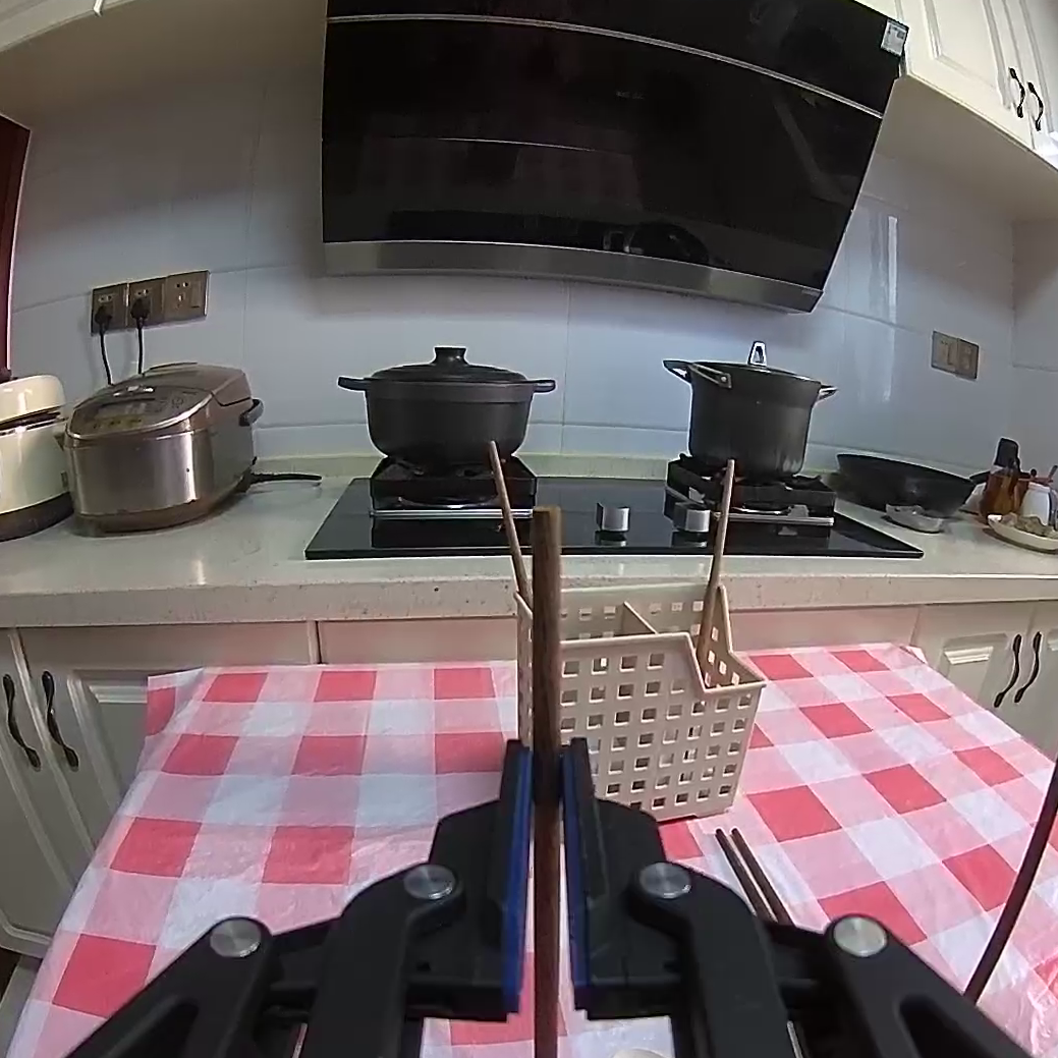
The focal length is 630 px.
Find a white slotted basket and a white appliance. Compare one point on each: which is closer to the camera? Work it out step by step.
White slotted basket: at (665, 728), depth ≈ 37.6 cm
White appliance: at (20, 489), depth ≈ 67.6 cm
Comparison: 37.6 < 67.6
Closer: white slotted basket
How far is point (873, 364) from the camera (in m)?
1.213
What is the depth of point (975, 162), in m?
0.890
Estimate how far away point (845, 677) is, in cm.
63.0
